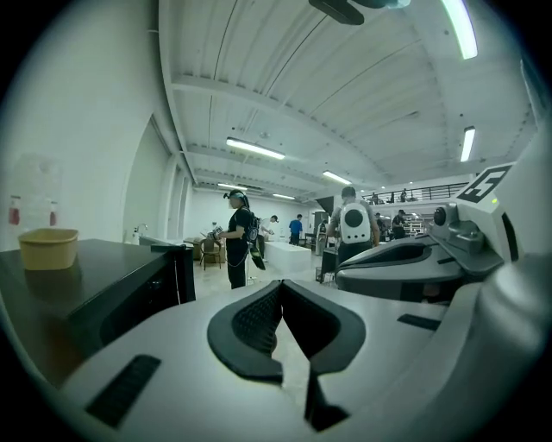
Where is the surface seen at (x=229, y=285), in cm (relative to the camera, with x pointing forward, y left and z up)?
(208.6, 84.1, -119.8)

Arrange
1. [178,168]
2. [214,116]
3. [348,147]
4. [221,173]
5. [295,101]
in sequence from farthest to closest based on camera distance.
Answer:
[221,173] > [178,168] > [348,147] > [214,116] > [295,101]

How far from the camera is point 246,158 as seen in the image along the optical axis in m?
2.80

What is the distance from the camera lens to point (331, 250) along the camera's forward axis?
2317mm

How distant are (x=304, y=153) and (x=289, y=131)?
78.6 centimetres

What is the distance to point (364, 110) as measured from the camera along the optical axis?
1346 mm

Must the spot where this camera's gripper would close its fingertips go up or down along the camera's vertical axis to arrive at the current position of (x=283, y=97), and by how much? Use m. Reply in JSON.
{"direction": "up", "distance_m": 1.657}

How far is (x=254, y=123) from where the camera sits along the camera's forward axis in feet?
6.30

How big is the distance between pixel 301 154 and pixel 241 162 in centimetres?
146.8

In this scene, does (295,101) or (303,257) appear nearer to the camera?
(295,101)

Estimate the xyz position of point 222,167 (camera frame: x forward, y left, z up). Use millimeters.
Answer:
(3665, 1659, 1561)

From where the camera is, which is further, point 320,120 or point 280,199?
point 280,199

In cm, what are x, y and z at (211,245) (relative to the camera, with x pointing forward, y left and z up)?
(301.6, 163.6, -69.2)

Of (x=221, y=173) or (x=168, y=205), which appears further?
(x=221, y=173)

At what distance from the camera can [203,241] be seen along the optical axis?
9.423 feet

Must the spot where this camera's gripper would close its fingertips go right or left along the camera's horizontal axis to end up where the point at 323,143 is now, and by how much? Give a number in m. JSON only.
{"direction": "right", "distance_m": 0.922}

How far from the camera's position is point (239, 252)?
4.897 ft

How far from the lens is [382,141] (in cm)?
185.0

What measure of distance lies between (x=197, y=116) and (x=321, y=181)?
12.322 ft

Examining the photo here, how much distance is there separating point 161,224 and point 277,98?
307.5cm

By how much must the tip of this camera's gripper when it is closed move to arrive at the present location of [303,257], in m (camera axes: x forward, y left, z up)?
(2.975, -0.629, -0.923)

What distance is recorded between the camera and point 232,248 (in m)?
1.49

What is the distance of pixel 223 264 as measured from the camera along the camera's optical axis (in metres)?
3.12

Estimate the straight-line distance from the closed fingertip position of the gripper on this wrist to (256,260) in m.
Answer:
1.64

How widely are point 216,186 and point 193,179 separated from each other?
883 mm

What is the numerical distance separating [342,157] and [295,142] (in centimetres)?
119.5

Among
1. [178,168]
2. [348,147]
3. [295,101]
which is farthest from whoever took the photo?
[178,168]
